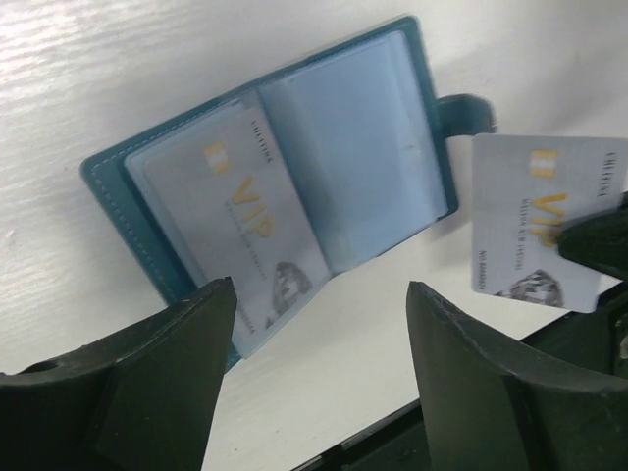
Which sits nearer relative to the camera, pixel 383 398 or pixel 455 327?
pixel 455 327

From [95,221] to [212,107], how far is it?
0.215ft

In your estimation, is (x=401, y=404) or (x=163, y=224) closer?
(x=163, y=224)

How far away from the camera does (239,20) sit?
6.72 inches

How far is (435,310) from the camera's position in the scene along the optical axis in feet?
0.355

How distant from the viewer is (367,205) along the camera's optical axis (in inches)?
8.15

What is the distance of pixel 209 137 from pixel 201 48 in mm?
38

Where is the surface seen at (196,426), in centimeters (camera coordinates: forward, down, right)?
(11.2, 5.0, -3.1)

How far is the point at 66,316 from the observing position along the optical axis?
7.17 inches

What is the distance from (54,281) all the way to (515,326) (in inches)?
10.97

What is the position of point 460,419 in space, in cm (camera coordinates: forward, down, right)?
(8.5, 3.8, 3.0)

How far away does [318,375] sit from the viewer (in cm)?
24.2

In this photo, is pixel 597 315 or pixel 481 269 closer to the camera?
pixel 481 269

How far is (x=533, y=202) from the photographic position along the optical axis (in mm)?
171

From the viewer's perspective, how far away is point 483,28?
21.1 centimetres

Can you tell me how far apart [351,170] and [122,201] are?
0.099 m

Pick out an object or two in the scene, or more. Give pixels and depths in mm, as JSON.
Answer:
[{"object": "white tabletop", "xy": [31, 118], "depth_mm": 157}, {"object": "teal-blue folding card holder", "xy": [355, 147], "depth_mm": 195}]

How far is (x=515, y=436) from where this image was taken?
0.058 metres
